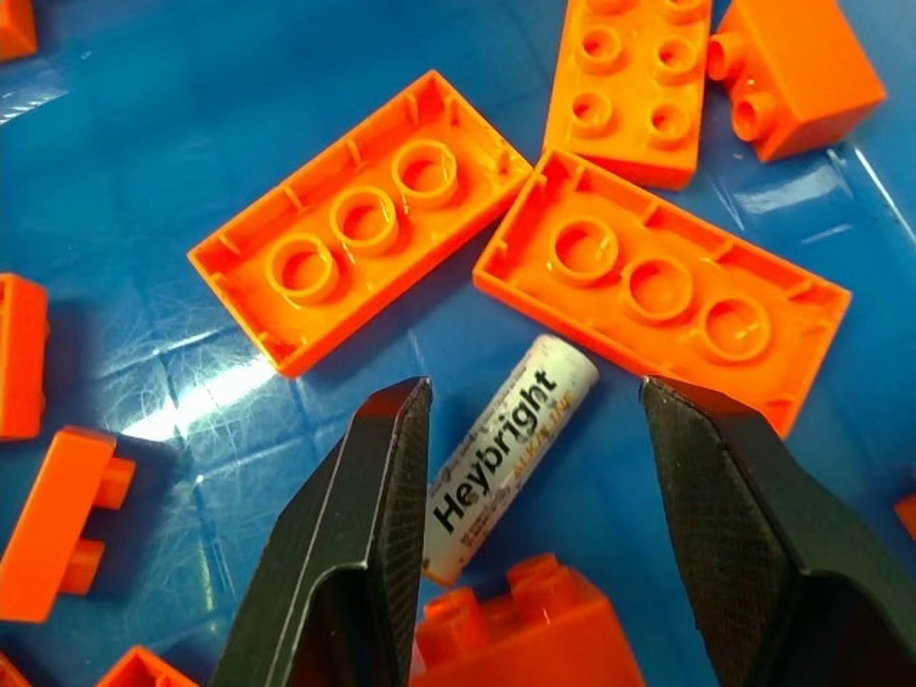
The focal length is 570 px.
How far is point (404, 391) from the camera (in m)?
0.10
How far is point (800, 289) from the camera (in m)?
0.11
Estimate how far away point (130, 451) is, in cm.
11.7
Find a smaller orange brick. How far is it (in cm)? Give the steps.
Position in the image: (521, 630)
Endpoints: (424, 620), (619, 620)
Span in the image = 619 - 424 = 195 px
True span ~ 3.2 cm
Depth = focal length * true span / span in the image = 570 * 3.2 / 195 = 9.4 cm
